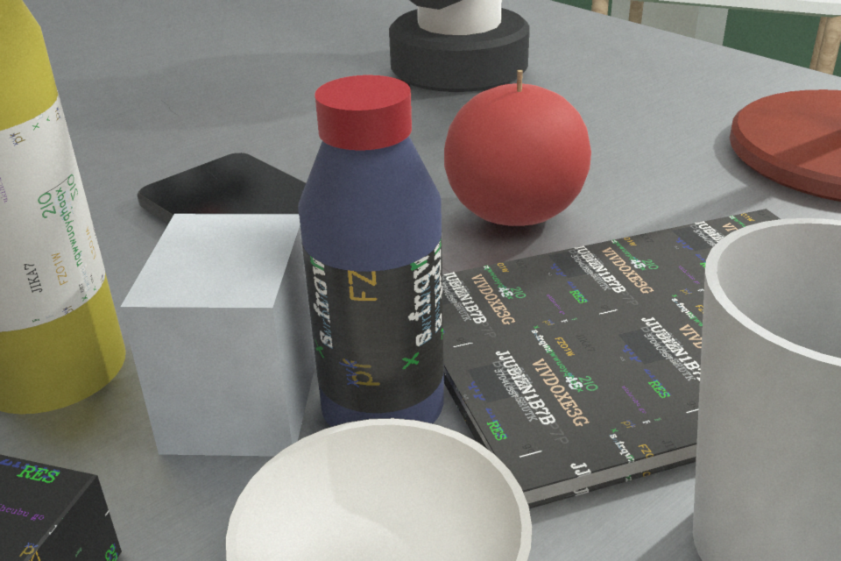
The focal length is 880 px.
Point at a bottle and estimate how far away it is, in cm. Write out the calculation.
Position in the image: (373, 258)
Edge pixels: (303, 252), (441, 248)
Size in pixels = sqrt((441 - 303)^2 + (252 - 248)^2) = 138 px
True size ≈ 4.6 cm
Depth = focal length * true size / size in pixels = 880 * 4.6 / 138 = 29.3 cm
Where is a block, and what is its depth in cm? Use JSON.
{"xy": [223, 334], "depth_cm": 29.0}
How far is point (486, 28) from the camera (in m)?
0.616
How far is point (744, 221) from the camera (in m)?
0.435
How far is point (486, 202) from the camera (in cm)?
42.8
